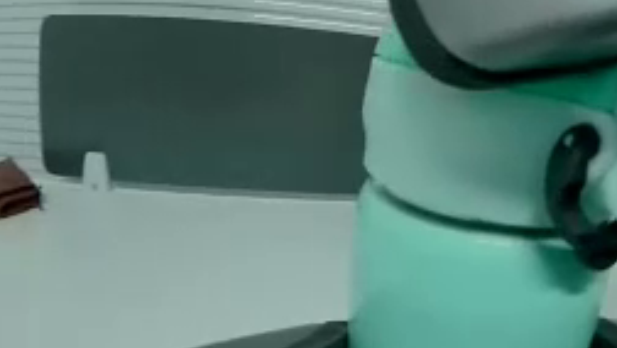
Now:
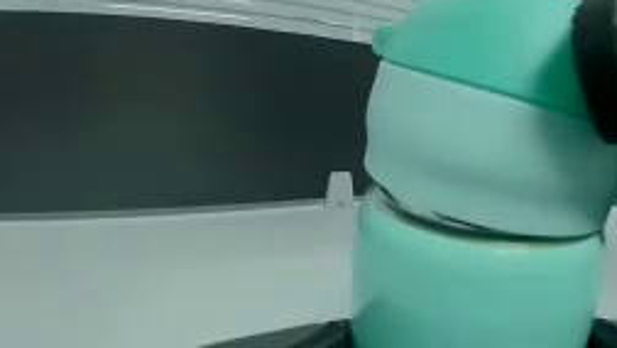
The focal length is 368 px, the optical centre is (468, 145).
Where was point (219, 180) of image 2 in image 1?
[334, 171]
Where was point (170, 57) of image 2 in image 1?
[297, 60]
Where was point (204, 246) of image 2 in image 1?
[311, 227]
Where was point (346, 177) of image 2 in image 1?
hidden
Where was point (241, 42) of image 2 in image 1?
[361, 49]
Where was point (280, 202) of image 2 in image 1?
hidden
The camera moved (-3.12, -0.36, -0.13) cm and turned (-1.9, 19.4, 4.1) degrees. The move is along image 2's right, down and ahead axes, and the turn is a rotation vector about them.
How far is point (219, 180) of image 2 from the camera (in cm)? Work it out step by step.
In image 1: (334, 171)
Lens distortion: too large to triangulate
Depth ~ 45.3 cm
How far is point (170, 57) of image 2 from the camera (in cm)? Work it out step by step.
In image 1: (297, 60)
Lens distortion: too large to triangulate
Depth ~ 38.2 cm
